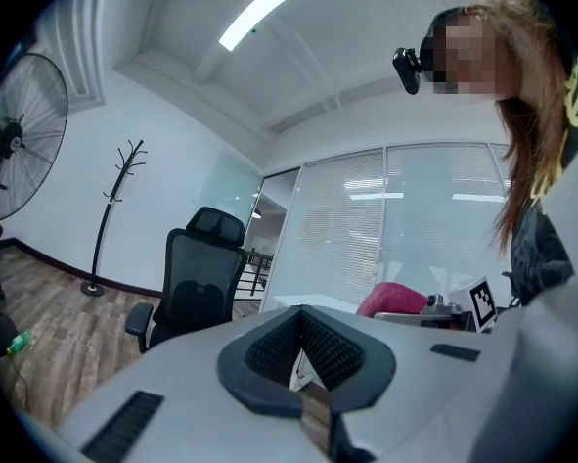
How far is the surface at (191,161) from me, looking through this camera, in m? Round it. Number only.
1.8
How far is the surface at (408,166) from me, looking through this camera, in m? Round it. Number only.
1.1
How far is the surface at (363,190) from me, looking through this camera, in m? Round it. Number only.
1.3
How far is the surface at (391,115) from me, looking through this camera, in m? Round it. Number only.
1.3
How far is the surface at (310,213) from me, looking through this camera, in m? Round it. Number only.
1.7
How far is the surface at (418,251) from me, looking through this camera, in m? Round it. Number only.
0.9
